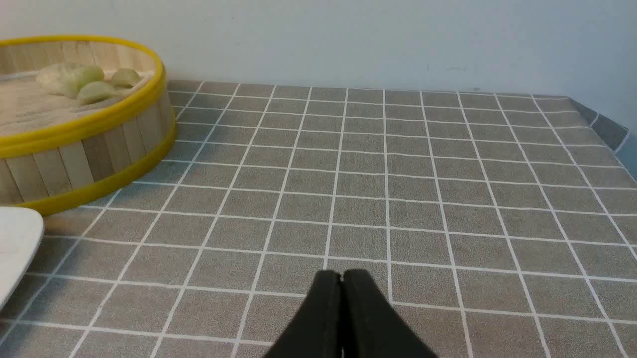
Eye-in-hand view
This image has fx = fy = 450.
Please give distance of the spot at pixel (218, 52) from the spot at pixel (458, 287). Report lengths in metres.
Somewhere around 0.440 metres.
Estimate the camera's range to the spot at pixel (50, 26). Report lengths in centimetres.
Around 59.1 centimetres.
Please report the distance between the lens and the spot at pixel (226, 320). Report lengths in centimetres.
It's 29.7 centimetres away.
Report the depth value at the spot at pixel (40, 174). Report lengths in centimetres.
36.1 centimetres or so.
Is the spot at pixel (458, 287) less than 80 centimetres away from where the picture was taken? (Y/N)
Y
